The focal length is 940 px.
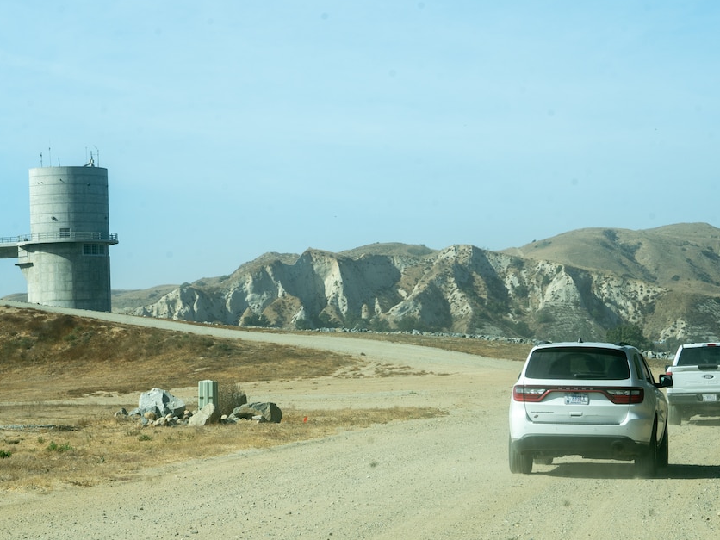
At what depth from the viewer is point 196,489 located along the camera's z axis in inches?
516

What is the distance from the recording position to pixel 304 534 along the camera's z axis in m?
9.57

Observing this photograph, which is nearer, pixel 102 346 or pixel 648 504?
pixel 648 504

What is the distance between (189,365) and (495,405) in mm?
32849

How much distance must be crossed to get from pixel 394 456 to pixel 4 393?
40398 millimetres

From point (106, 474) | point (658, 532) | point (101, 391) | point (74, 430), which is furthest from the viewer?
point (101, 391)

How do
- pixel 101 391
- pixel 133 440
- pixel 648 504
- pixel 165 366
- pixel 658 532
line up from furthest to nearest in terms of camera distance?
1. pixel 165 366
2. pixel 101 391
3. pixel 133 440
4. pixel 648 504
5. pixel 658 532

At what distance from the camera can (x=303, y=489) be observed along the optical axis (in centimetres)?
1281

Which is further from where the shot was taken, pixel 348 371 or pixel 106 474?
pixel 348 371

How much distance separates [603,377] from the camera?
525 inches

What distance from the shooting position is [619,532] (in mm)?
9451

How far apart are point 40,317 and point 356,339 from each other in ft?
83.6

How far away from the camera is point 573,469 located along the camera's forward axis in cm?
1456

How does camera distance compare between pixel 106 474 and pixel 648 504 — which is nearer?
pixel 648 504

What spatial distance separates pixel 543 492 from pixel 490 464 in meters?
3.15

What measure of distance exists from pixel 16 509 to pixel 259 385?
39643 mm

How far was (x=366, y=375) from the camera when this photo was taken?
55202 millimetres

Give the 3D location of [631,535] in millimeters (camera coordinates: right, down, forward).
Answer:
(2690, 2627, 9335)

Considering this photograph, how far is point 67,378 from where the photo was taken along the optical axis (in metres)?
60.7

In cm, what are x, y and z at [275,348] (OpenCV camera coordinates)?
(-595, 550, 6578)

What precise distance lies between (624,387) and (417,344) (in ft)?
190

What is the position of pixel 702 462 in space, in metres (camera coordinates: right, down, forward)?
(5.58, 3.15, 15.38)

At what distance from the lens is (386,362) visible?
59526 mm
